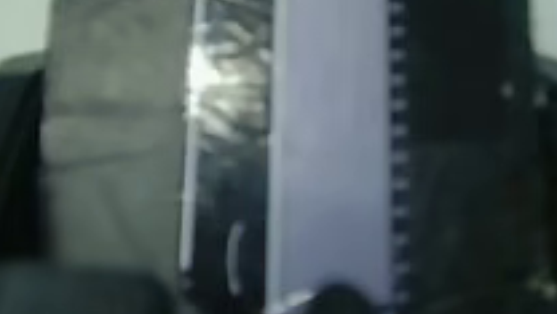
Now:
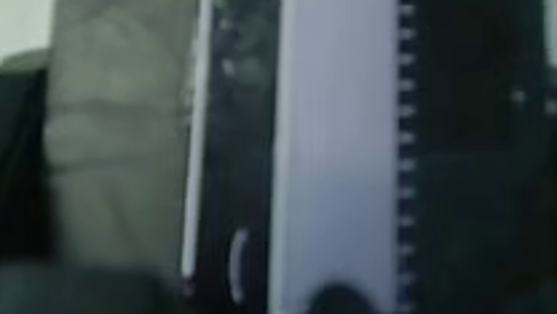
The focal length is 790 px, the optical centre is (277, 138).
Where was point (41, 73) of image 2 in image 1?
on the gripper
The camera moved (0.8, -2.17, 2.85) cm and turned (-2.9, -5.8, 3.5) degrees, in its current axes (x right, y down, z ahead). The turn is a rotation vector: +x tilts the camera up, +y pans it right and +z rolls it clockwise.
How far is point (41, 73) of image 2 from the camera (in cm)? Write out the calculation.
Same point in image 1: it moves with the camera, so can't triangulate
Estimated depth ≈ 9.2 cm
